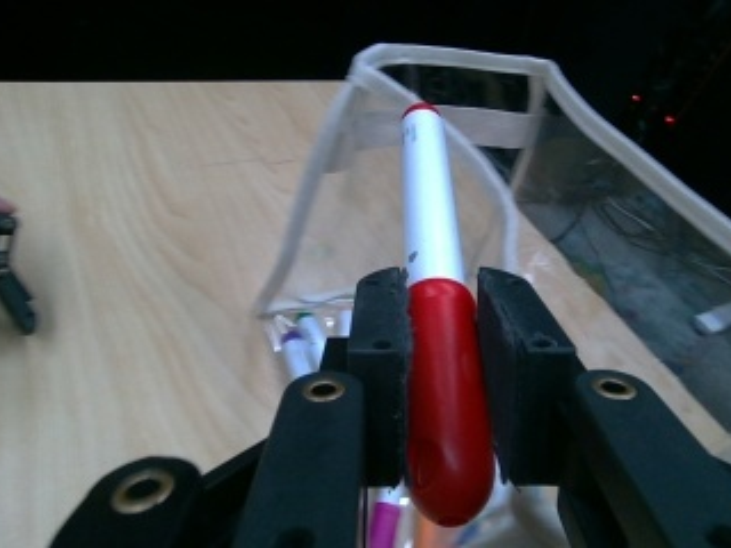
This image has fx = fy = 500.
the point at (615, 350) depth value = 433mm
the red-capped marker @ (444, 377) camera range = 87mm
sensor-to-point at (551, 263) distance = 498mm
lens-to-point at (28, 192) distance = 407mm
